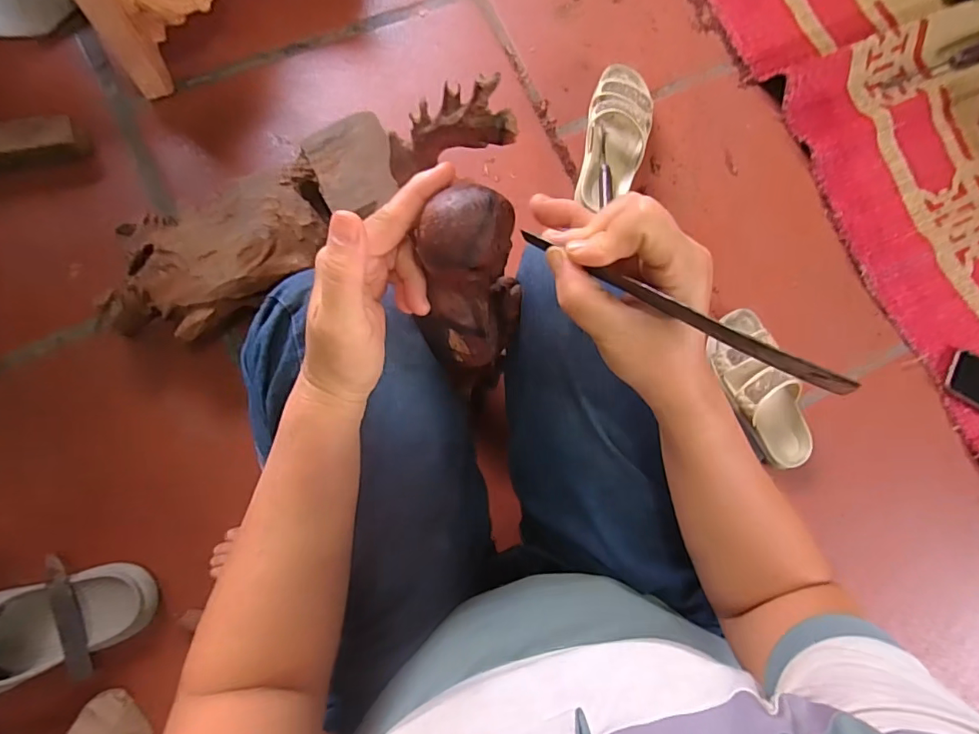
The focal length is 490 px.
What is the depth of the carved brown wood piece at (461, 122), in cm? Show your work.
Edge pixels: (390, 165), (515, 117)
True size across the view ≈ 7.4 cm
Size in the image = √((515 - 390)² + (165 - 117)²) = 134 px
Distance from the camera = focal length × true size / size in the image = 490 × 7.4 / 134 = 27.1 cm
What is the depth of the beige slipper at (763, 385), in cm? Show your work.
Edge pixels: (723, 316), (803, 465)
True size across the view ≈ 23.7 cm
Size in the image = √((803 - 723)² + (465 - 316)²) = 169 px
Distance from the camera = focal length × true size / size in the image = 490 × 23.7 / 169 = 68.7 cm
